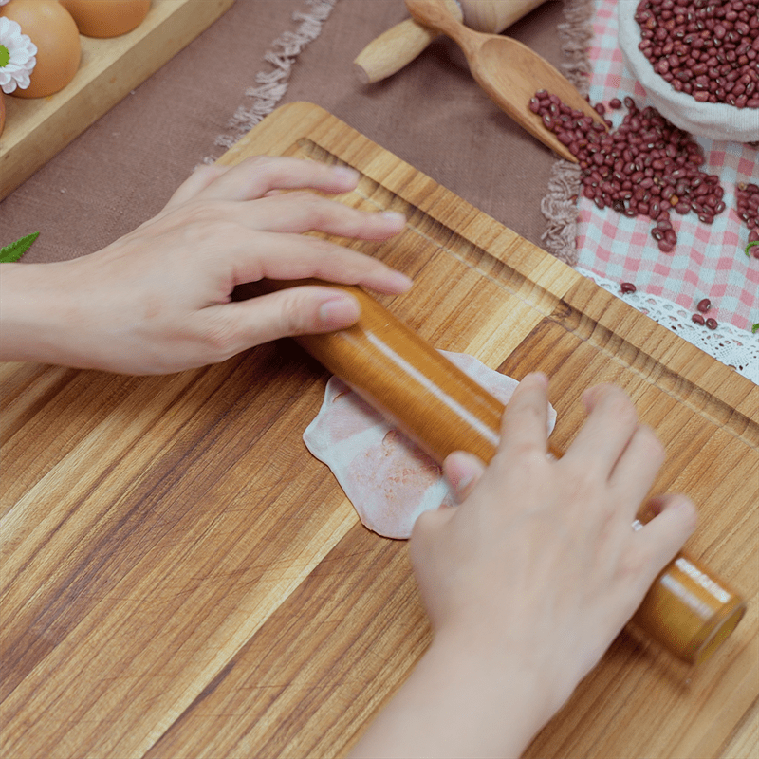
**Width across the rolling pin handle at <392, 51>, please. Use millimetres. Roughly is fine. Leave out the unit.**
24

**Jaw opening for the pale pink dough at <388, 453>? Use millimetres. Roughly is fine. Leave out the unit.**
95

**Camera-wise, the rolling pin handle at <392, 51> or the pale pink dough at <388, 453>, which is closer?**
pale pink dough

